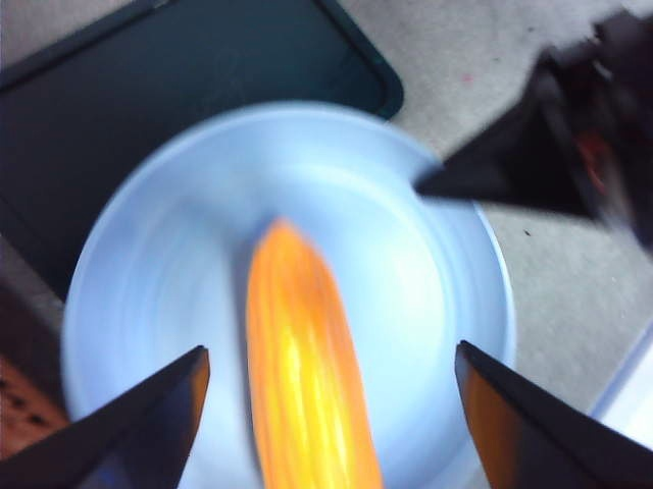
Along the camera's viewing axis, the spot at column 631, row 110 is fifteen centimetres out.
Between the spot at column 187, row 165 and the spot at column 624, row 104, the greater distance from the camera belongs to the spot at column 187, row 165.
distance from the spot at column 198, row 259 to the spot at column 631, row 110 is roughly twenty-one centimetres
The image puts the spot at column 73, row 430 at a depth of eight centimetres.
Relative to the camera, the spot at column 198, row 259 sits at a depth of twenty-six centimetres.
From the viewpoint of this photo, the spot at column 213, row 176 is twenty-six centimetres away.
